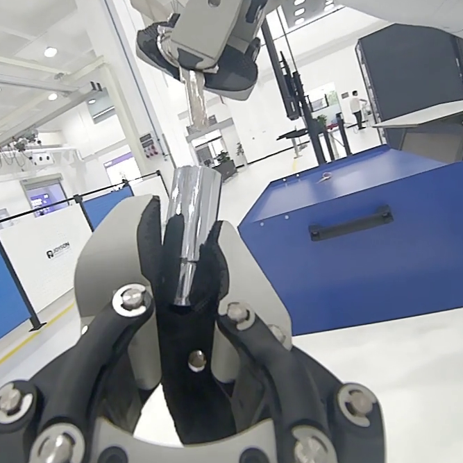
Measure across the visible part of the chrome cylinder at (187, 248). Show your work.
Actual span ~ 5.2 cm
Opposite edges: (178, 305), (200, 166)
Span in pixels = sqrt((200 - 178)**2 + (305 - 166)**2) = 141 px
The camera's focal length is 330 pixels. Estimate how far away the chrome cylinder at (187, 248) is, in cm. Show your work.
Distance from the camera = focal length * actual span / span in pixels = 330 * 5.2 / 141 = 12.2 cm
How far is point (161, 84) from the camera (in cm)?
649.5
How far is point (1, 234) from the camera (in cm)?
332.7
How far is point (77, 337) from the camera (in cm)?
277.7
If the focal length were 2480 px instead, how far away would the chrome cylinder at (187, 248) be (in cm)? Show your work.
Distance from the camera = focal length * actual span / span in pixels = 2480 * 5.2 / 141 = 91.5 cm
